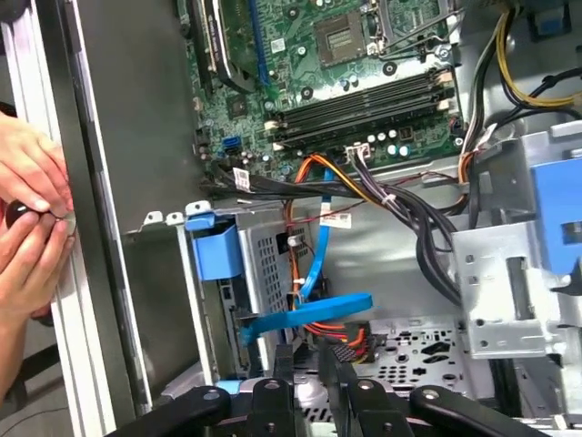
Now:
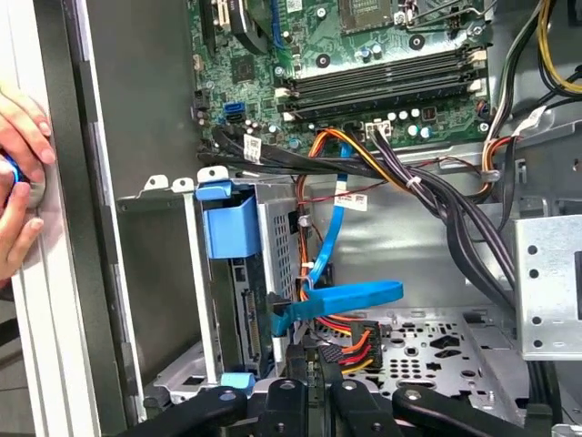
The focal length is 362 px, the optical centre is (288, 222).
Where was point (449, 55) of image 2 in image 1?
[420, 79]
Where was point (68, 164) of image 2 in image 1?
[81, 207]
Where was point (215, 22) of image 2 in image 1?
[210, 68]
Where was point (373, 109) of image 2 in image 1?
[354, 133]
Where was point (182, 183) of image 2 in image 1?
[174, 217]
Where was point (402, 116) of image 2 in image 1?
[380, 137]
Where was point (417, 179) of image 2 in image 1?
[392, 196]
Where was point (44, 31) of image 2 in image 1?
[58, 101]
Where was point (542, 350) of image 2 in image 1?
[488, 349]
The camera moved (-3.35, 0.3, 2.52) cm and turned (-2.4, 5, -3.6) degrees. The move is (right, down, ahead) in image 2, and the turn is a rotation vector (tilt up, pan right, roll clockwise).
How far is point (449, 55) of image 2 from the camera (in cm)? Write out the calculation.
Match in image 1: (420, 79)
Lens distortion: small
Without the rotation = (420, 79) rotated by (2.4, -5, 3.6) degrees = (396, 73)
Disparity in x = 396 − 449 = -53 px
Pixels from centre = 396 − 288 = 108 px
Depth = (focal length × move right − pixels from centre × move ahead) ÷ disparity = (362 × (-3.35) − 108 × 2.52) ÷ (-53) = (-1212.7 − 272.16) ÷ (-53) = -1484.86 ÷ (-53) = 28.0 cm
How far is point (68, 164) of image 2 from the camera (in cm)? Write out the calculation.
Match in image 1: (81, 207)
Lens distortion: small
Without the rotation = (81, 207) rotated by (2.4, -5, 3.6) degrees = (38, 176)
Disparity in x = 38 − 68 = -30 px
Pixels from centre = 38 − 288 = -250 px
Depth = (focal length × move right − pixels from centre × move ahead) ÷ disparity = (362 × (-3.35) − (-250) × 2.52) ÷ (-30) = (-1212.7 − (-630)) ÷ (-30) = -582.7 ÷ (-30) = 19.4 cm
